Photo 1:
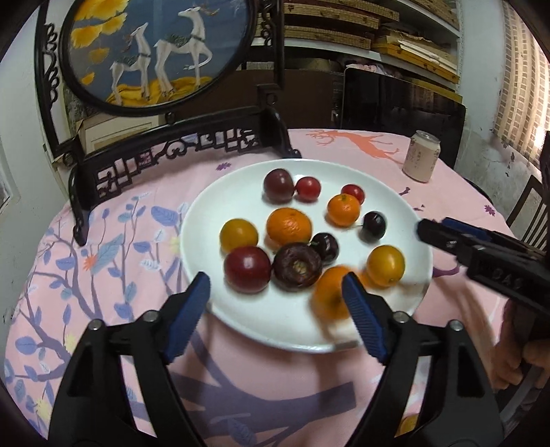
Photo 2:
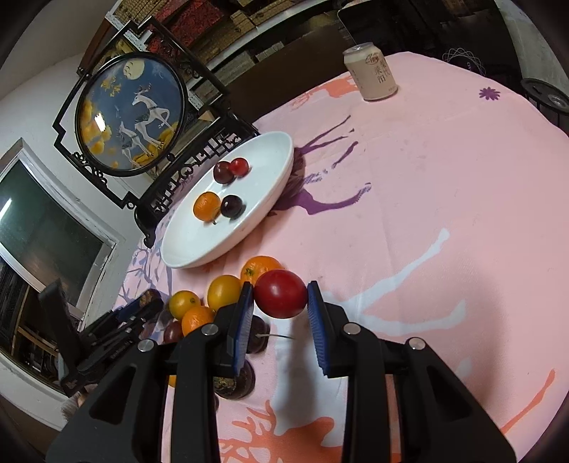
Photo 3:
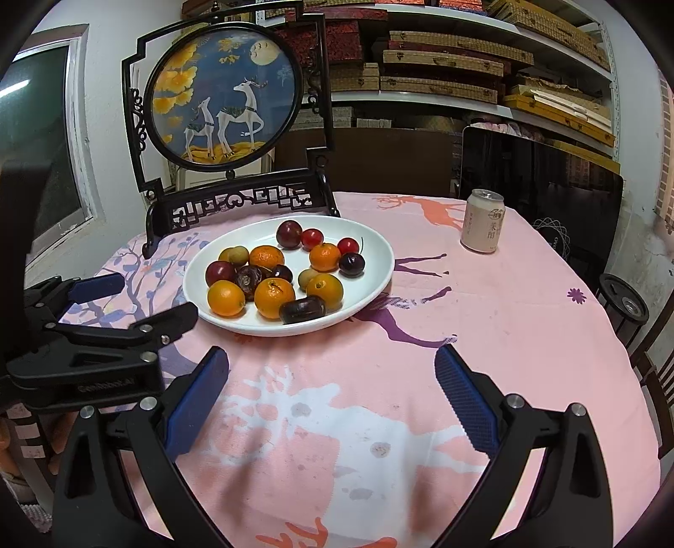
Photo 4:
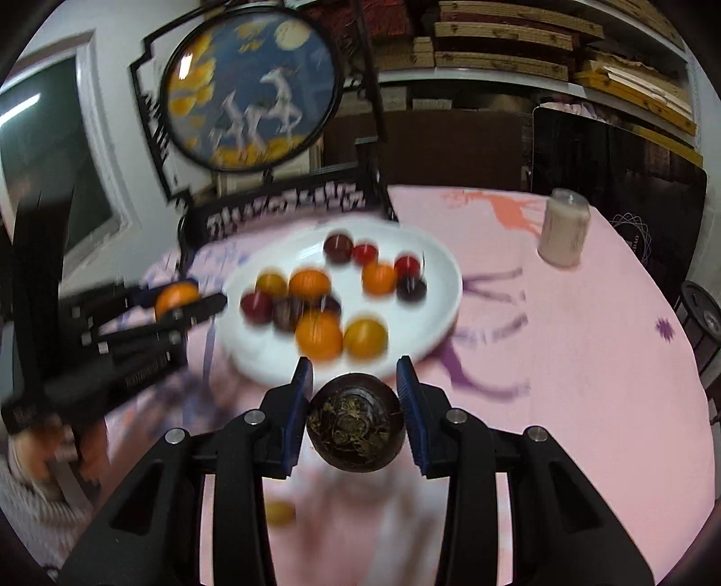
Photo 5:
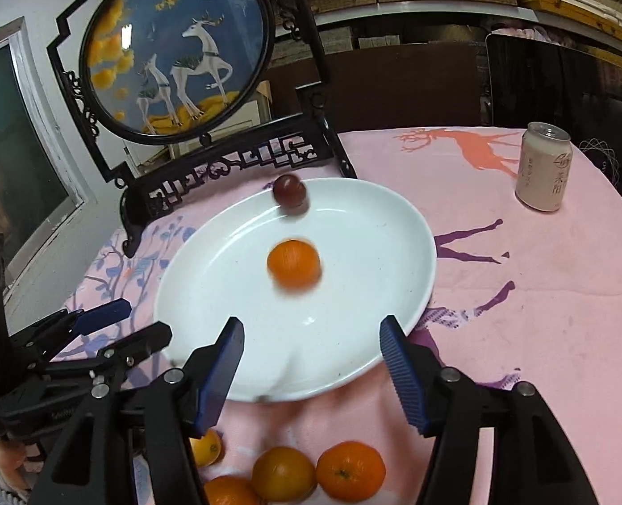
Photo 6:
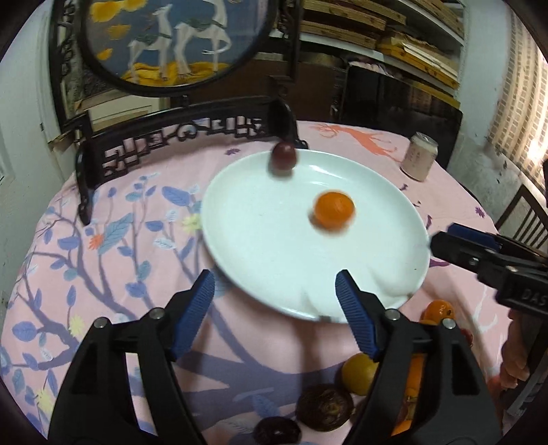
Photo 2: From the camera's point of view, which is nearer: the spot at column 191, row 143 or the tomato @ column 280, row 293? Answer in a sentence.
The tomato @ column 280, row 293 is in front.

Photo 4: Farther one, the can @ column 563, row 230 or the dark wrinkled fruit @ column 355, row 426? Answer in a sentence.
The can is further.

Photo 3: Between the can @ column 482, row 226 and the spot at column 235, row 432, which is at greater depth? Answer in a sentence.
I think the can @ column 482, row 226.

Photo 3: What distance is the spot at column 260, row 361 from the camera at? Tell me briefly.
Roughly 21.7 centimetres.

